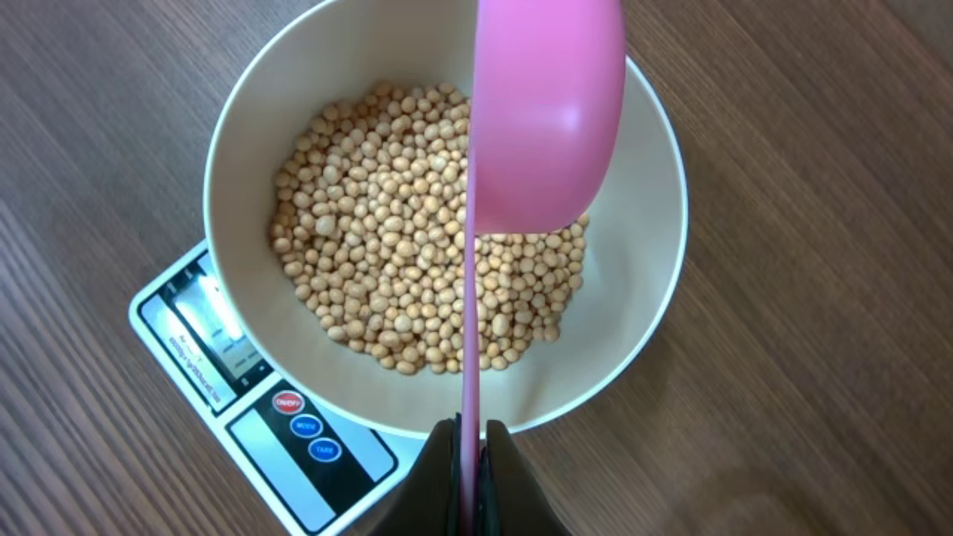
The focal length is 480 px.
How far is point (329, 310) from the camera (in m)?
0.20
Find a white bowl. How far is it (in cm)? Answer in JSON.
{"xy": [359, 42], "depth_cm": 19.2}
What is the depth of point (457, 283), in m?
0.21
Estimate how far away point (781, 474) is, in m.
0.26
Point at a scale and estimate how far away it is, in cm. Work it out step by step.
Position in the image: (322, 463)
Opposite edges: (171, 265), (371, 505)
Size in pixels = sqrt((371 - 171)^2 + (505 - 265)^2) = 312 px
Real size: about 15.2 cm
Distance = focal length * real size / size in pixels = 480 * 15.2 / 312 = 23.4 cm
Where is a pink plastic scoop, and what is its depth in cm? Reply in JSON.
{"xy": [551, 42], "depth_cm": 10.5}
